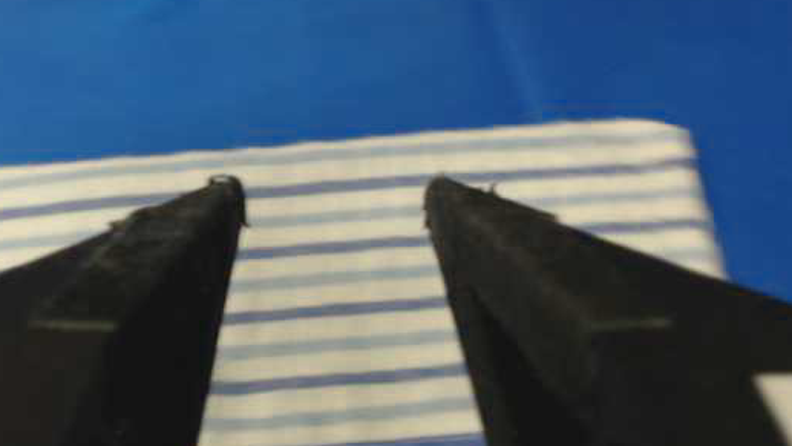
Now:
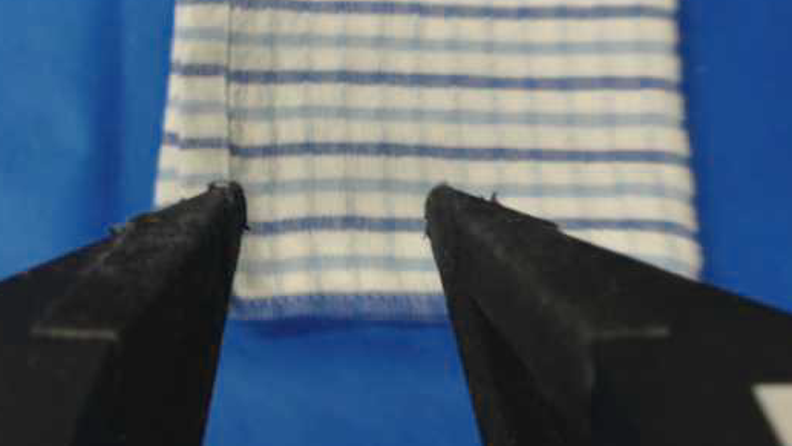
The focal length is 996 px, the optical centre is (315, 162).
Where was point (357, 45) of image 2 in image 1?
[73, 214]
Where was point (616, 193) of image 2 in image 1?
[322, 305]
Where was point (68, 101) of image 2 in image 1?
out of view
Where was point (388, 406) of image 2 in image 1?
out of view
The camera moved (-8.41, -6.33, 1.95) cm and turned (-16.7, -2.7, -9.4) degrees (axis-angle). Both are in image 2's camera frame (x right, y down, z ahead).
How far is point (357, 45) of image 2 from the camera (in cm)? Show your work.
In image 1: (73, 214)
Lens distortion: small
Without the rotation = (73, 214) rotated by (16.7, 2.7, 9.4) degrees = (134, -117)
Shift in x = 134 - 357 = -223 px
Pixels from centre = 134 - 315 = -181 px
Depth = (focal length * move right - pixels from centre * move ahead) / shift = (996 * (-8.41) - (-181) * 1.95) / (-223) = (-8376.36 - (-352.95)) / (-223) = -8023.41 / (-223) = 36.0 cm
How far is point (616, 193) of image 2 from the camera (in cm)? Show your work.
In image 1: (322, 305)
Lens distortion: small
Without the rotation = (322, 305) rotated by (16.7, 2.7, 9.4) degrees = (370, 17)
Shift in x = 370 - 616 = -246 px
Pixels from centre = 370 - 315 = 55 px
Depth = (focal length * move right - pixels from centre * move ahead) / shift = (996 * (-8.41) - 55 * 1.95) / (-246) = (-8376.36 - 107.25) / (-246) = -8483.61 / (-246) = 34.5 cm
